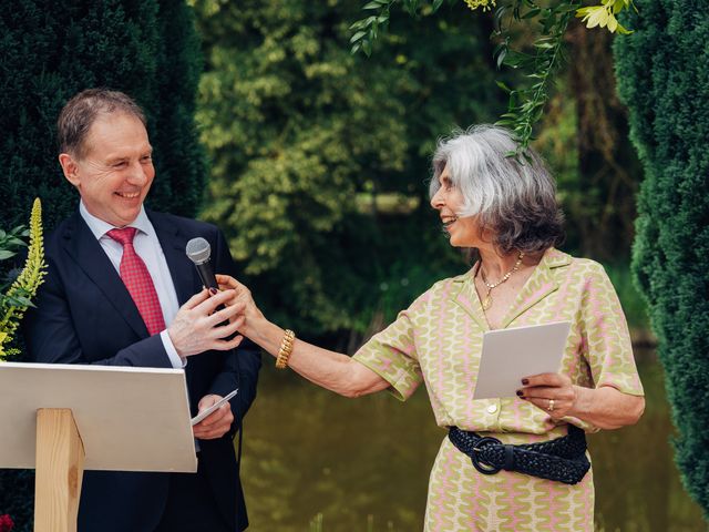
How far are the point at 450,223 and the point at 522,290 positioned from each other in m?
0.28

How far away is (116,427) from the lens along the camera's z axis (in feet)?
7.34

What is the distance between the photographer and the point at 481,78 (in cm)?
1509

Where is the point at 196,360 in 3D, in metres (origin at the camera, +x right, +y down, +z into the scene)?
(-0.45, 0.27, 2.87)

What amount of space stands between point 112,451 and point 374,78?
11.4 meters

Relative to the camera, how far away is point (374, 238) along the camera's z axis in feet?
49.9

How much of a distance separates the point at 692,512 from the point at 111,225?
20.2 feet

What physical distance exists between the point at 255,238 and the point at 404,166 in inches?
126

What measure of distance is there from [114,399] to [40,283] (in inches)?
24.4

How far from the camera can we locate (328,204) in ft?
42.9

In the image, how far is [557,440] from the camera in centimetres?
271

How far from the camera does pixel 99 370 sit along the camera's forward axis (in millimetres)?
2086

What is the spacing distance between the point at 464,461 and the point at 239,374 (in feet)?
2.19

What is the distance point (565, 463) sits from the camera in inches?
106

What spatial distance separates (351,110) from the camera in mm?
13289

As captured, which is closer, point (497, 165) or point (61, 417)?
point (61, 417)

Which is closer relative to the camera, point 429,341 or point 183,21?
point 429,341

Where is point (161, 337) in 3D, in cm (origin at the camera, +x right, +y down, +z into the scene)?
(-50, 18, 259)

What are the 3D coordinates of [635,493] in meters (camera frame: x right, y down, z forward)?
(2.25, 1.82, 8.09)

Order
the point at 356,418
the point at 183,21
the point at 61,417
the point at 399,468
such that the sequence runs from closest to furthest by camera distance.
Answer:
the point at 61,417 < the point at 183,21 < the point at 399,468 < the point at 356,418

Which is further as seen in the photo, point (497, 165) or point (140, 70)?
point (140, 70)

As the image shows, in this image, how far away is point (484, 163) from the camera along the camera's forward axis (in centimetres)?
279

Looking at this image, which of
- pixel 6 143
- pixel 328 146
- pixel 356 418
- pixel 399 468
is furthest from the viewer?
pixel 328 146
